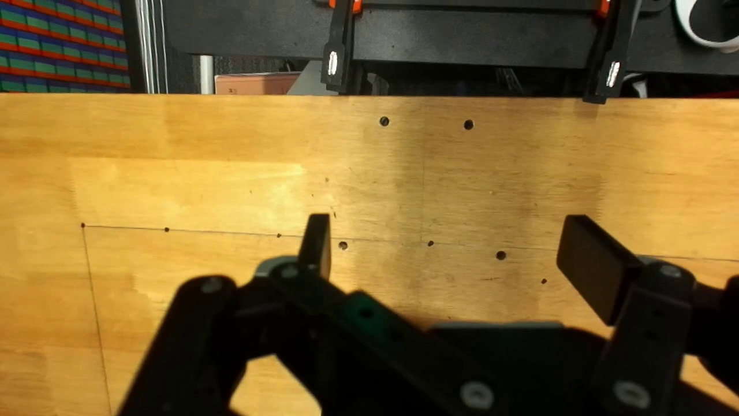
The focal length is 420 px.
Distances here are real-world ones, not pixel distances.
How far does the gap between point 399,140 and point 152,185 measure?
0.280 m

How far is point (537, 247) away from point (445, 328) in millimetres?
355

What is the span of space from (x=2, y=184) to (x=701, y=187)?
29.47 inches

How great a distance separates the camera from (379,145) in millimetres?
429

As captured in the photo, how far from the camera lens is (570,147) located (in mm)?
403

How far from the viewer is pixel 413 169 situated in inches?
16.83

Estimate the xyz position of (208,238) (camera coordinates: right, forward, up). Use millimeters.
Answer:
(-182, 470, -32)

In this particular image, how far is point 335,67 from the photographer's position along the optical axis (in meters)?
0.403

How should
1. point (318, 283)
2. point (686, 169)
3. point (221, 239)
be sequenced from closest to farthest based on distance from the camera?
point (318, 283)
point (686, 169)
point (221, 239)

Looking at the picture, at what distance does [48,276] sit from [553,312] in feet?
1.894

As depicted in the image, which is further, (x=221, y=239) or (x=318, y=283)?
(x=221, y=239)

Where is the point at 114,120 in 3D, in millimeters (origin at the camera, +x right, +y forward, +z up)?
(-285, 468, 99)

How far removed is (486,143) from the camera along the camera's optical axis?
1.357ft

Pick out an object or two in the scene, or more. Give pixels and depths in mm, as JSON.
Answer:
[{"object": "dark board", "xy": [462, 37], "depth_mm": 409}]

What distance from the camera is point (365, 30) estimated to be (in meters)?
0.421

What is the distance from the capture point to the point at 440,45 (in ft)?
1.356

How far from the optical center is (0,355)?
0.538 meters

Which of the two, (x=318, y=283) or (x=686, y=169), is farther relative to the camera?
(x=686, y=169)
